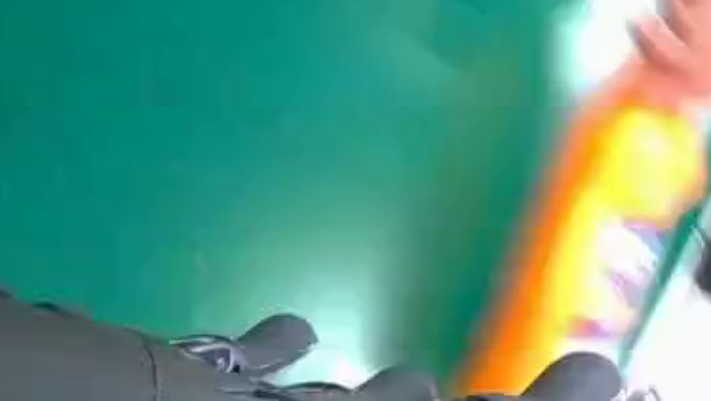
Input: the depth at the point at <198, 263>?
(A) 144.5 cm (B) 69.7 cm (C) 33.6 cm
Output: C
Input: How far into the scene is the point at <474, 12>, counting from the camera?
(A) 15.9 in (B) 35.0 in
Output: A
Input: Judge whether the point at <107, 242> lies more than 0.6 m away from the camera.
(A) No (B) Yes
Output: A
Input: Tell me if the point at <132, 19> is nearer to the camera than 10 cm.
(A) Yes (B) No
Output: B
